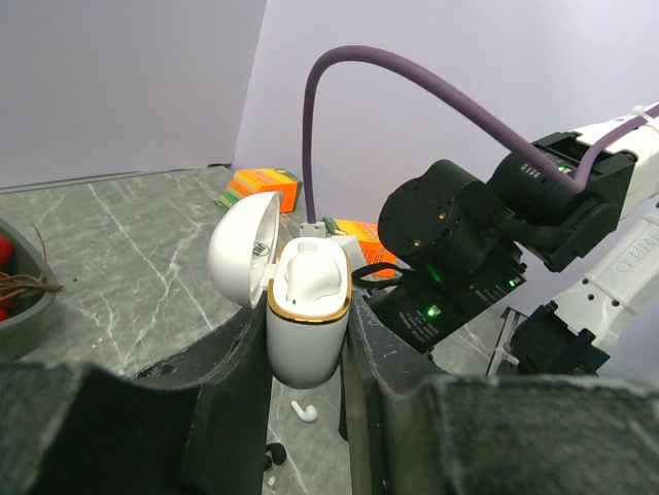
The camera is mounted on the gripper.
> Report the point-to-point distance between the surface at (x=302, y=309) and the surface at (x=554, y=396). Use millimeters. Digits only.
76
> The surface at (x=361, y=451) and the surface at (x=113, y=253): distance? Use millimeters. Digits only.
568
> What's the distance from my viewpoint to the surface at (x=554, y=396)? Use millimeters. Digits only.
34
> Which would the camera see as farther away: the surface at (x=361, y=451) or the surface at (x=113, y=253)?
surface at (x=113, y=253)
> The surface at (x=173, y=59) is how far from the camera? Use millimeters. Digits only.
750
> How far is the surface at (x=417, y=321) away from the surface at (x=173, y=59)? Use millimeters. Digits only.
703
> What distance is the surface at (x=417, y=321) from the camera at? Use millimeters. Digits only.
309
